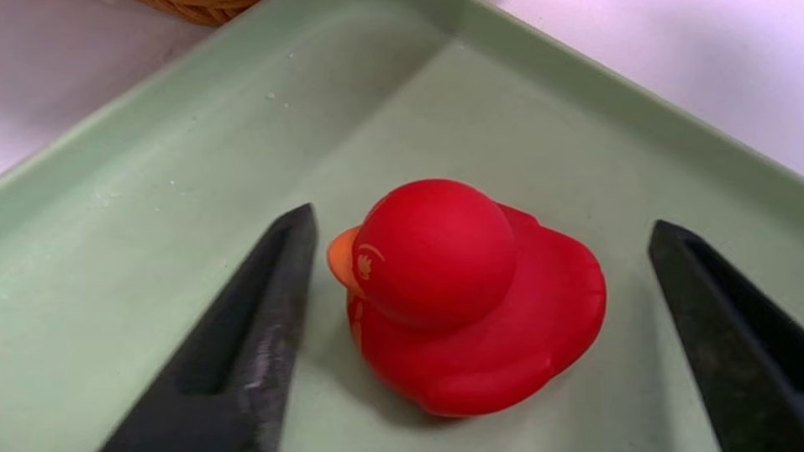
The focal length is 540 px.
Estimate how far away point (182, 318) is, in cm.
11.6
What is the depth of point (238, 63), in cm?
15.1
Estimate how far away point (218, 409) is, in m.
0.072
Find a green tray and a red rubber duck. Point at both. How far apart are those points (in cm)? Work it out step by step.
Green tray: at (372, 86), depth ≈ 15.7 cm
Red rubber duck: at (477, 287), depth ≈ 8.6 cm
Gap in the image plane ≈ 5.9 cm
Depth gap = 15.7 − 8.6 = 7.1 cm
Distance = √(gap in the image plane² + depth gap²) = √(5.9² + 7.1²) = 9.2 cm
